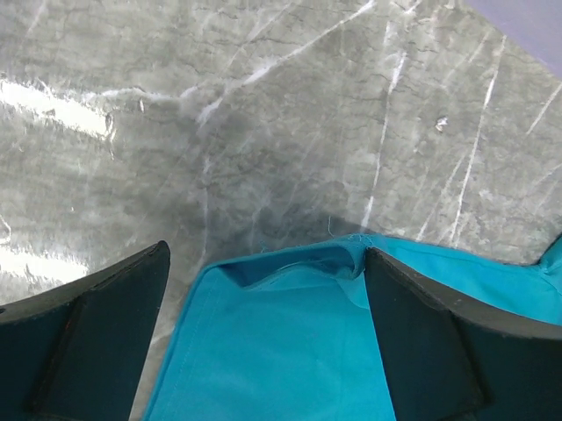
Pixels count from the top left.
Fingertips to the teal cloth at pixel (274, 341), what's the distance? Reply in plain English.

The separation between the fingertips and the teal cloth at pixel (274, 341) measures 140 mm.

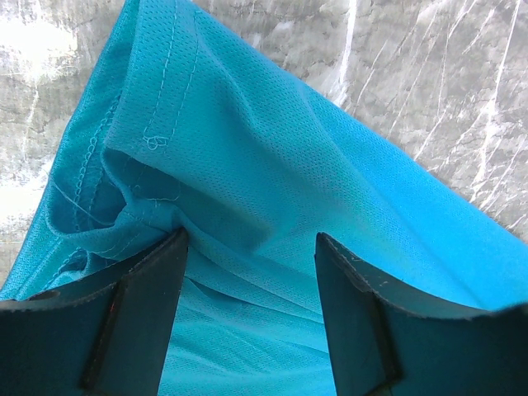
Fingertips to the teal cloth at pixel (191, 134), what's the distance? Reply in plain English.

The separation between the fingertips and the teal cloth at pixel (191, 134) measures 55 mm.

